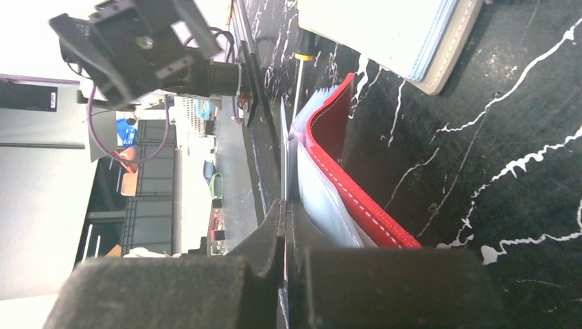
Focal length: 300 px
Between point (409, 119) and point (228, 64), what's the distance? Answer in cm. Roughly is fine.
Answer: Around 45 centimeters.
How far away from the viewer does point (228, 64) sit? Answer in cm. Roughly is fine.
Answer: Around 55 centimeters.
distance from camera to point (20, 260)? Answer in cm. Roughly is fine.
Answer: Around 230 centimeters.
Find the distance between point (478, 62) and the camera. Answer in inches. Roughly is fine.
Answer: Around 5 inches.
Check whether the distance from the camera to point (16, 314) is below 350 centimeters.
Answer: Yes.
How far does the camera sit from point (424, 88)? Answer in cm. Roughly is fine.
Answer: Around 15 centimeters.
